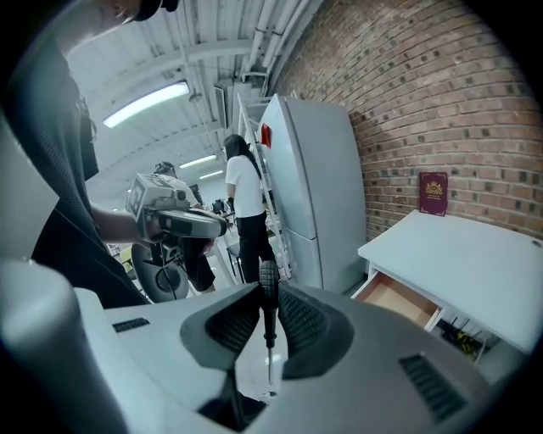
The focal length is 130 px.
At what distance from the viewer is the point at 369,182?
81.2cm

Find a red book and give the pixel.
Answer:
[433,194]

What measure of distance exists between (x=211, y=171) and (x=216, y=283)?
3086 mm

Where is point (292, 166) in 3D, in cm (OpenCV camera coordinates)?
(12.1, -29.3, 66.7)

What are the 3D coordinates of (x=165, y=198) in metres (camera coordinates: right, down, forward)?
(-0.193, -0.039, 0.194)

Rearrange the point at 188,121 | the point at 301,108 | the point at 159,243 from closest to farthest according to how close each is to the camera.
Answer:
1. the point at 159,243
2. the point at 301,108
3. the point at 188,121

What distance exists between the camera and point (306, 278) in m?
1.014

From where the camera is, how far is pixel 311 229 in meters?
0.718

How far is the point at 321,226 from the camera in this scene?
0.745m

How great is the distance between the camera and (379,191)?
75.4cm

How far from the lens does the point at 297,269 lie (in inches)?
45.99

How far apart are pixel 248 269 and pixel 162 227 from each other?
1111mm

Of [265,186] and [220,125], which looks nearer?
[265,186]

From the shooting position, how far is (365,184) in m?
0.853

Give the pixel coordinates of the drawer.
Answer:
[405, 299]

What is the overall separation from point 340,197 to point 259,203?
2.118 ft

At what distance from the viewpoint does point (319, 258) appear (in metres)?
0.787

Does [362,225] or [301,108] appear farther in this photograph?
[362,225]

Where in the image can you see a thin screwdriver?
(268, 279)

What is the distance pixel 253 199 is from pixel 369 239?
1.075m
